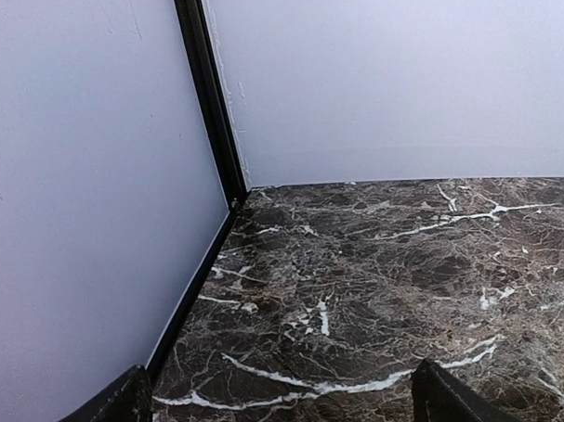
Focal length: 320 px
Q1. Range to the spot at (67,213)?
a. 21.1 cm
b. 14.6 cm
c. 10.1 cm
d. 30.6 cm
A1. a

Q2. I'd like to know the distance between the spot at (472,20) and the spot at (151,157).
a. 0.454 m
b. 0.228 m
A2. a

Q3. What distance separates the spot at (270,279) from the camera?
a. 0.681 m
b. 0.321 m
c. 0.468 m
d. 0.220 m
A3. b

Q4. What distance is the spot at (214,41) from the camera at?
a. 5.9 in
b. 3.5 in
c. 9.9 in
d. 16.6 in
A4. d

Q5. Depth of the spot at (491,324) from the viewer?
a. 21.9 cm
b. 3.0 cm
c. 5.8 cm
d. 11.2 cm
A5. a

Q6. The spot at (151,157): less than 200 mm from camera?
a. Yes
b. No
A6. b

